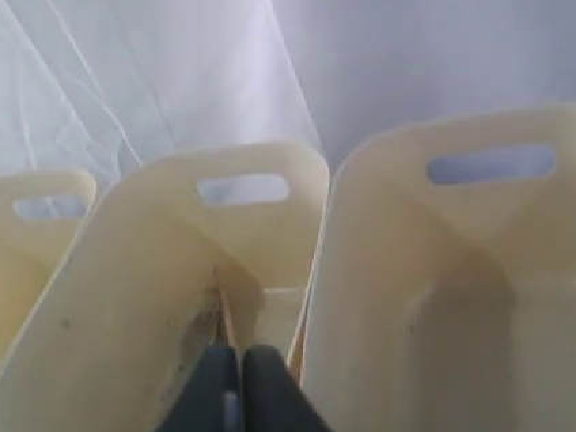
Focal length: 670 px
- What is the distance between the camera and the surface at x=268, y=55 in millimeters?
- Approx. 593 mm
- Camera distance of the surface at x=556, y=386 in millimeters?
- Approx. 434 mm
- The surface at x=548, y=280: more than 300 mm from the lens or not?
- Yes
- Which one is closer up, the surface at x=110, y=41 or the surface at x=154, y=169?
- The surface at x=154, y=169
